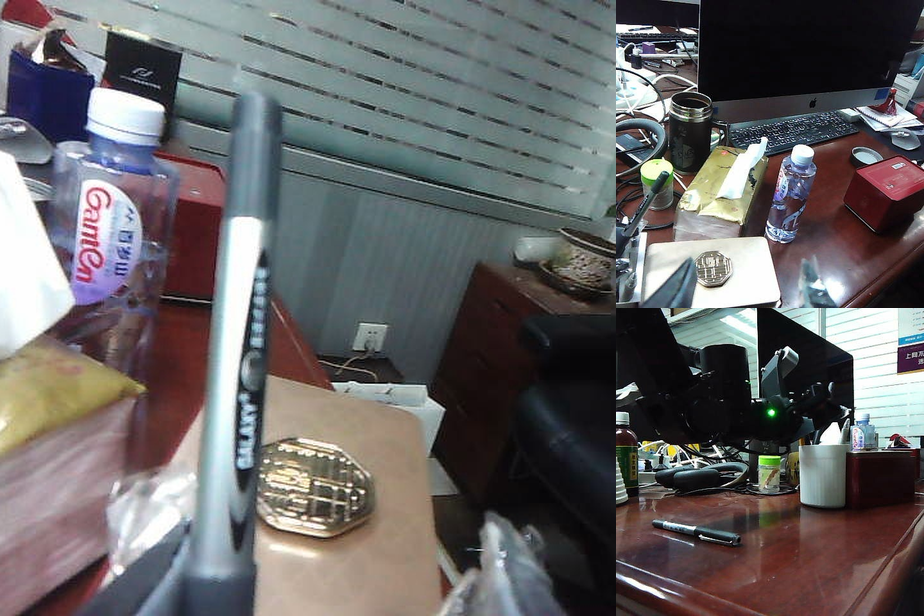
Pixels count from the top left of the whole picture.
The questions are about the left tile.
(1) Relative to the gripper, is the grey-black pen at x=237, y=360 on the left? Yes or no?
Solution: yes
